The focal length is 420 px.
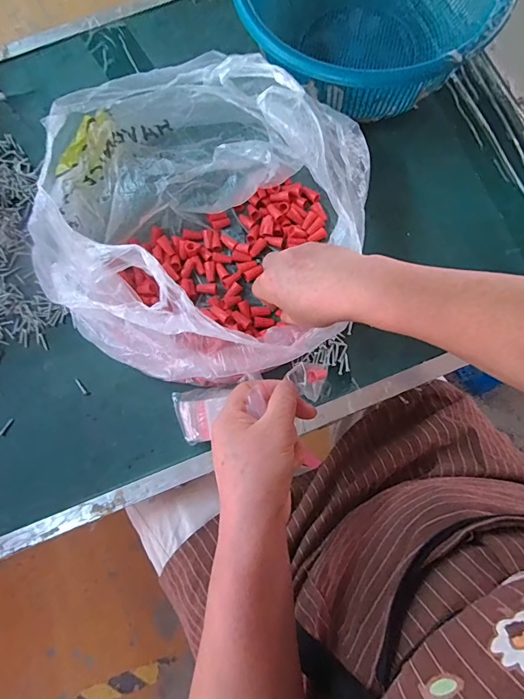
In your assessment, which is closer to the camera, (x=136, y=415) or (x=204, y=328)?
(x=204, y=328)

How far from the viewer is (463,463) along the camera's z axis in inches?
17.29

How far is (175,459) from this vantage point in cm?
43.3

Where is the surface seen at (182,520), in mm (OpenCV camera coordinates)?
(-86, 184, 449)

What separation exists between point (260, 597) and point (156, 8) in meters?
0.70

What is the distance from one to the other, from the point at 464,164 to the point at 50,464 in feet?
1.88

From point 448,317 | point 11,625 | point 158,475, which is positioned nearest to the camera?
point 448,317

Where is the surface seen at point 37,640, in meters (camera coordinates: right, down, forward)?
(-0.575, 0.745, 1.067)

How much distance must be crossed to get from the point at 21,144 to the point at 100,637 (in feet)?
3.81

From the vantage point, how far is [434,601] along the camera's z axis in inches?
11.05

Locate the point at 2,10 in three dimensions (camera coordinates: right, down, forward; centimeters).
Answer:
(-94.6, -123.7, 152.2)

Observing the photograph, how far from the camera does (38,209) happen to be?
1.243 feet

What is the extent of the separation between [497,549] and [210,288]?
13.77 inches

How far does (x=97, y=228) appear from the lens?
452 millimetres

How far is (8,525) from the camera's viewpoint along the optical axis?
42.9 cm

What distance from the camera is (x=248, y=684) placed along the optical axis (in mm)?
258

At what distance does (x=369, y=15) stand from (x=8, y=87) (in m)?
0.48

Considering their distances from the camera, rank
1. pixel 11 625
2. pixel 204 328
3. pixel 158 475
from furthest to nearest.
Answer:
pixel 11 625 → pixel 158 475 → pixel 204 328

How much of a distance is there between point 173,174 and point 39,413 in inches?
11.50

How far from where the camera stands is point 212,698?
256mm

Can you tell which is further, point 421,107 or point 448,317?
point 421,107

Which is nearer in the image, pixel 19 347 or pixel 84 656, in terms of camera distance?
pixel 19 347

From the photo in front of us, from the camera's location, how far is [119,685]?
104.5 cm
